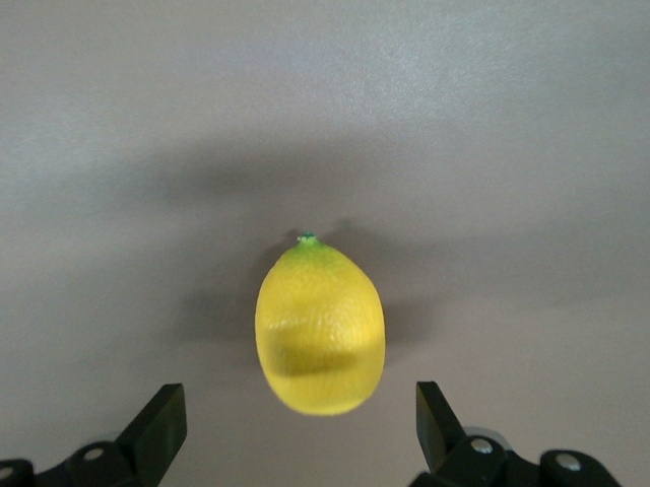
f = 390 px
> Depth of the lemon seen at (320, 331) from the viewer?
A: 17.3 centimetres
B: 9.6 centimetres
A
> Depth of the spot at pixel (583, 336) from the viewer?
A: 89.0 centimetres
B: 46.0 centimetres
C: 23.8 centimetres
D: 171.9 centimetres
C
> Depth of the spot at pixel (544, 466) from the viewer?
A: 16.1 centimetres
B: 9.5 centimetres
B
